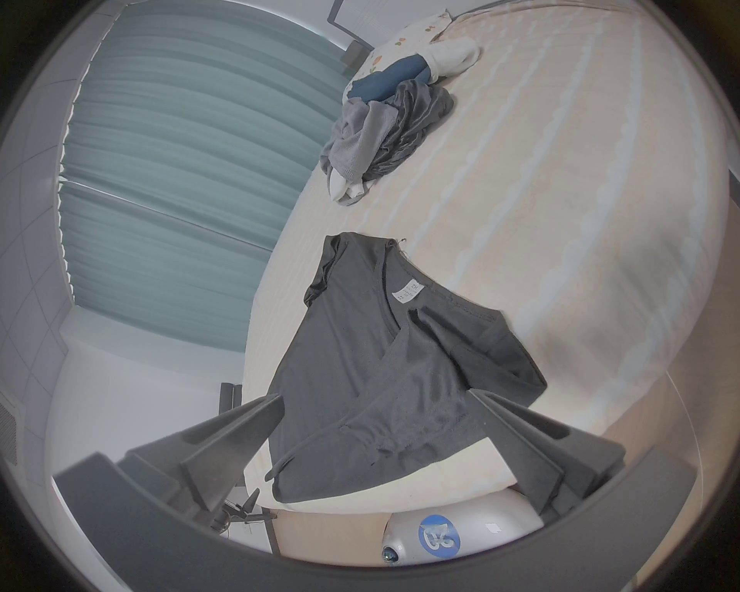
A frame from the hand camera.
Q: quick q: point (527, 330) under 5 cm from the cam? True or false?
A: false
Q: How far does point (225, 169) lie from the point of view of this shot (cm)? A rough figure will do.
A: 112 cm
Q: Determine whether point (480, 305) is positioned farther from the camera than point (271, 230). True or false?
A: false
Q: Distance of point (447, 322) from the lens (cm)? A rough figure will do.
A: 17 cm
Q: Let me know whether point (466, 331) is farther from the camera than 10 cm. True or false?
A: true
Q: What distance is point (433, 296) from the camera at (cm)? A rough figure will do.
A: 19 cm
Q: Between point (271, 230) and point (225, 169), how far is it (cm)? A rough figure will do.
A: 62 cm
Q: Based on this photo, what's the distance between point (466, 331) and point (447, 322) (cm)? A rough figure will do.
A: 2 cm
